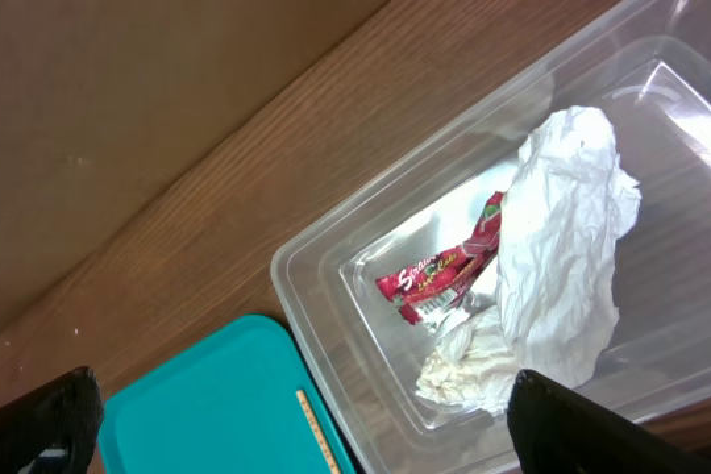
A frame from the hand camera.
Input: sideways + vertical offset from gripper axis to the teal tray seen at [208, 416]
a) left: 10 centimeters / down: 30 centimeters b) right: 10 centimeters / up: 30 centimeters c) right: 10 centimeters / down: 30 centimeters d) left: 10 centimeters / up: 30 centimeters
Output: a) left: 10 centimeters / down: 30 centimeters
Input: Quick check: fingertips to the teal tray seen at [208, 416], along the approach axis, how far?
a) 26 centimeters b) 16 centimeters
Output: a) 26 centimeters
